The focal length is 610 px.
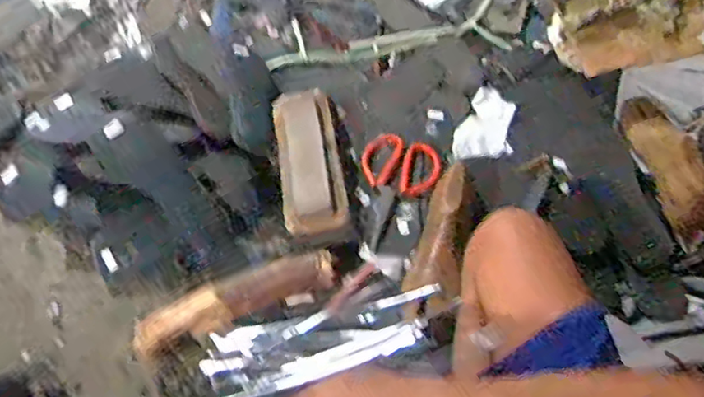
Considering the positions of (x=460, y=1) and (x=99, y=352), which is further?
(x=460, y=1)

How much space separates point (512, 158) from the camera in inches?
36.56

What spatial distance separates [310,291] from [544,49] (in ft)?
1.921

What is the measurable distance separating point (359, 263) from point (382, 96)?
313 mm

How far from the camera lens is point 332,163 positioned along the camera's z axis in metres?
0.868

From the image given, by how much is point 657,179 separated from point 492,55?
0.339 metres

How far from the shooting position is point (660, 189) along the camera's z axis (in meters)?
0.885

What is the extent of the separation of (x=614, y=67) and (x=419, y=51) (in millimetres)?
318

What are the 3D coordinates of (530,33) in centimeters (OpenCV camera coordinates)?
(30.8, -28.4, 105.9)

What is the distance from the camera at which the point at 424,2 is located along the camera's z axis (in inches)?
44.16

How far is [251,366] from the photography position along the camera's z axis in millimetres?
792

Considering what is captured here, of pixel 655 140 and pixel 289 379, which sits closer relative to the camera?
pixel 289 379

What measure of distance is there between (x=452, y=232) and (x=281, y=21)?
1.729ft

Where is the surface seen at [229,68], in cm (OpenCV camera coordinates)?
(-20.4, -21.6, 102.5)

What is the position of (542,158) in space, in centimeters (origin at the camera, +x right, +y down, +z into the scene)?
(28.5, -6.0, 92.0)

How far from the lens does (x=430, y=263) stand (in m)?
0.817

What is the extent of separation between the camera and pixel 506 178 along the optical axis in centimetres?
92.4

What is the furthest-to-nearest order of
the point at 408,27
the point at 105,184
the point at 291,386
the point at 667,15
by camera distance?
the point at 408,27 > the point at 667,15 > the point at 105,184 > the point at 291,386

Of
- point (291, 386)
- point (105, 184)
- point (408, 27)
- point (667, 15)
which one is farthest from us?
point (408, 27)

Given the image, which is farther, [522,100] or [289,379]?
[522,100]

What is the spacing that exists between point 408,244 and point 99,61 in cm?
61.2

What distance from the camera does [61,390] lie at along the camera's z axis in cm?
78.5

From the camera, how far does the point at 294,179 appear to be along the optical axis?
86.8cm
